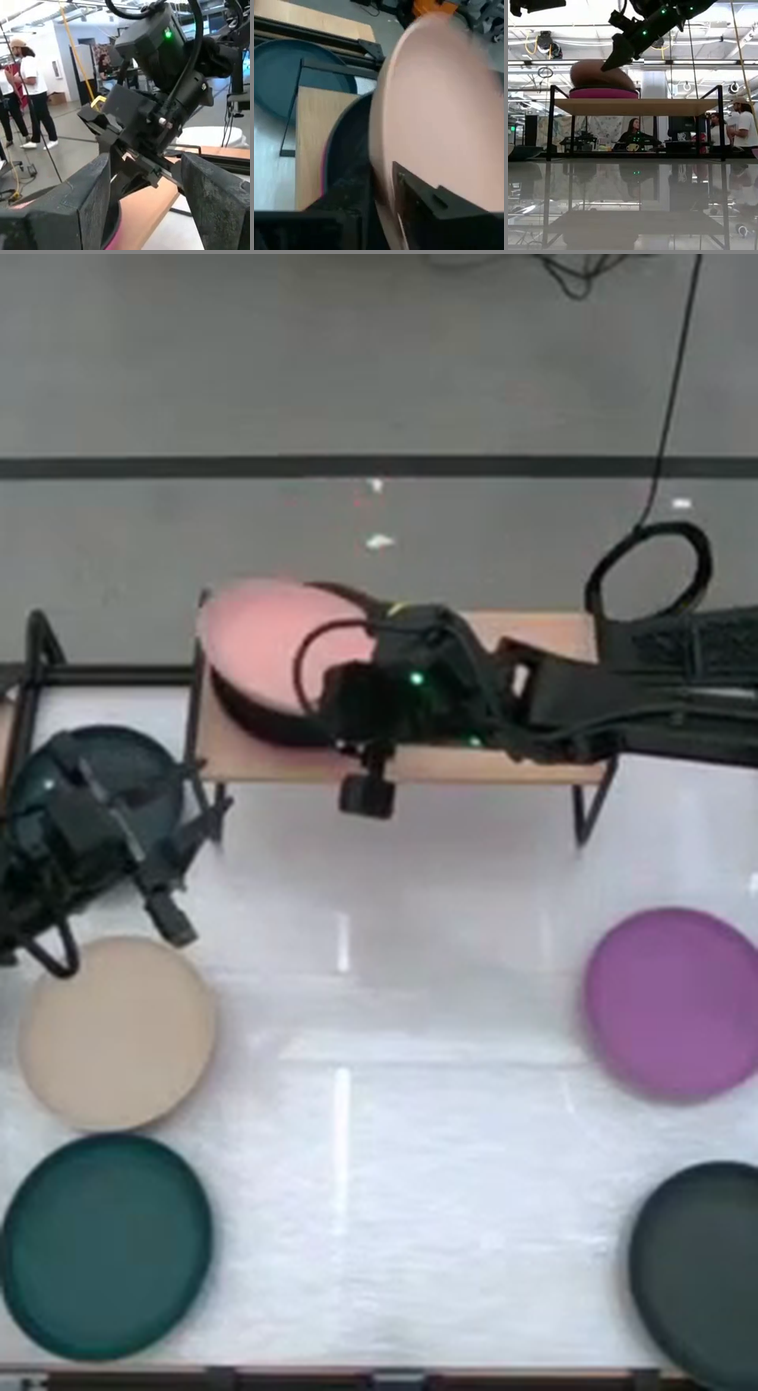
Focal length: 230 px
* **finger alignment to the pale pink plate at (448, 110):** right by 0.067m, up by 0.001m
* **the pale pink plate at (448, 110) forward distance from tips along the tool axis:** 0.085m
